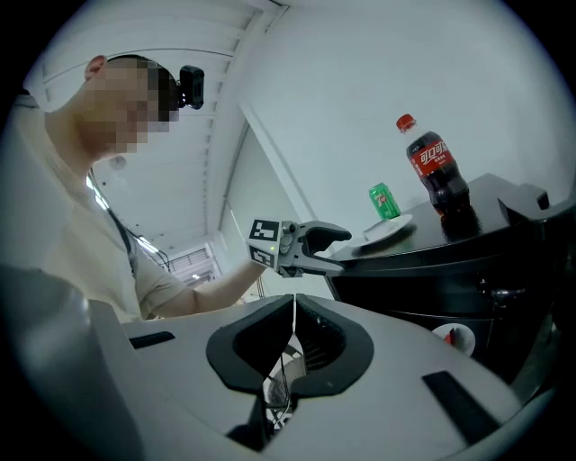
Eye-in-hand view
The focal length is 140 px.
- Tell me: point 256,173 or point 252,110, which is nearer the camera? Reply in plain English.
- Of point 256,173 and point 252,110, the shallower in depth is point 252,110.
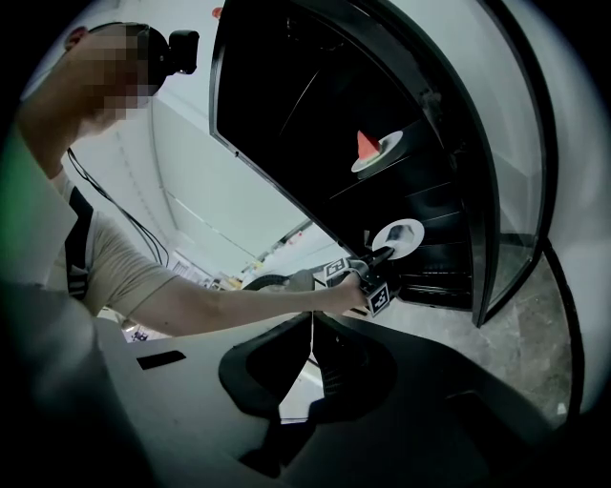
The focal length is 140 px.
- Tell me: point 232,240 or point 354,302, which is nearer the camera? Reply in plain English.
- Of point 232,240 and point 354,302, the shallower in depth is point 354,302.
